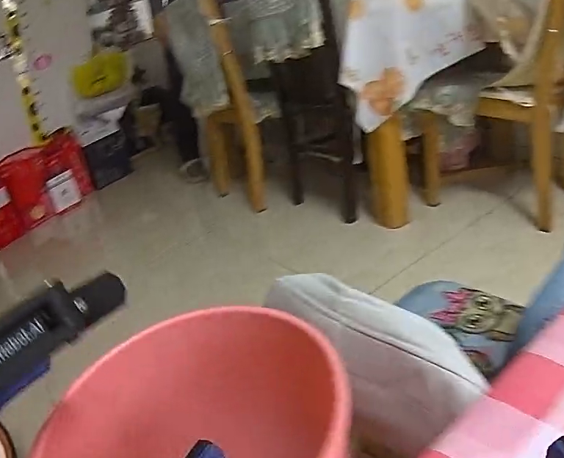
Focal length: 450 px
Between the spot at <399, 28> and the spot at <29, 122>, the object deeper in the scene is the spot at <29, 122>.
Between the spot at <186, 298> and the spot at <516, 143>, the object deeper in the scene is the spot at <516, 143>.
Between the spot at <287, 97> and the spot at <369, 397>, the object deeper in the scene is the spot at <287, 97>.
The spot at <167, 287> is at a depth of 148 cm.
